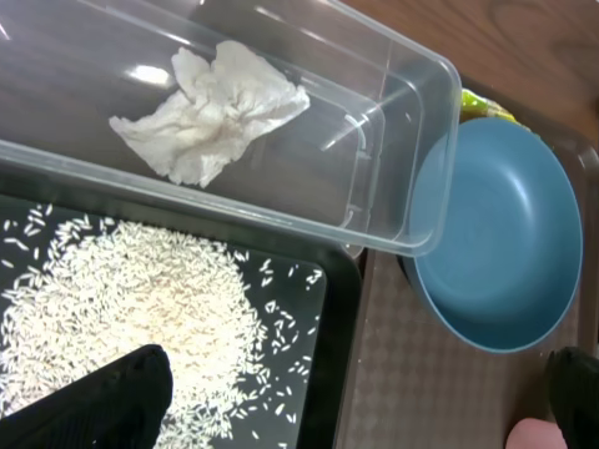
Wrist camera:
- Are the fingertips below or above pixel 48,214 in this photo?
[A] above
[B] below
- B
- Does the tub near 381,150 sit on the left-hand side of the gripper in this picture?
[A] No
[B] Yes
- A
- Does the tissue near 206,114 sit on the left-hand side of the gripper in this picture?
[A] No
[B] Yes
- B
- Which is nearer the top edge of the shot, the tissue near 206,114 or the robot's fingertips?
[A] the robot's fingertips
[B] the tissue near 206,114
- B
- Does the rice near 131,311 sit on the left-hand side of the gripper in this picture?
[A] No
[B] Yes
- B
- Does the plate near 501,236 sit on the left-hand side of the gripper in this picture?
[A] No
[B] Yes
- A
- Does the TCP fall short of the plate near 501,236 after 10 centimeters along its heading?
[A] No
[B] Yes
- B
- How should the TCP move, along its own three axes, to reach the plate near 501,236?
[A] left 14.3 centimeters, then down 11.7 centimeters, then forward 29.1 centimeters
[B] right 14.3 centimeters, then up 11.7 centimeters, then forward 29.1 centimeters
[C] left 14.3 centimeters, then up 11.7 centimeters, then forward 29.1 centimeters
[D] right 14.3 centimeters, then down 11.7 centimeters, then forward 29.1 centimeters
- D
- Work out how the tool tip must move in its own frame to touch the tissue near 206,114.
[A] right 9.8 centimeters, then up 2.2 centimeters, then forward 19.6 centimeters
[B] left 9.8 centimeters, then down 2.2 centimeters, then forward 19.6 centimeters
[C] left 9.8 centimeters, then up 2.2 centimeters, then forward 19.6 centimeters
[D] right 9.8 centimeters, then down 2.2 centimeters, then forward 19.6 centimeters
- C
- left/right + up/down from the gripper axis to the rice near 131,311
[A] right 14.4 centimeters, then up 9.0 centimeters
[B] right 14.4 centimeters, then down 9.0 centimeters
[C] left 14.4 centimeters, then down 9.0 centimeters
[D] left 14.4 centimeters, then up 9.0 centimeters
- C
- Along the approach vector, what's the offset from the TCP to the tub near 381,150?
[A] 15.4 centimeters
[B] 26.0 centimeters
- B
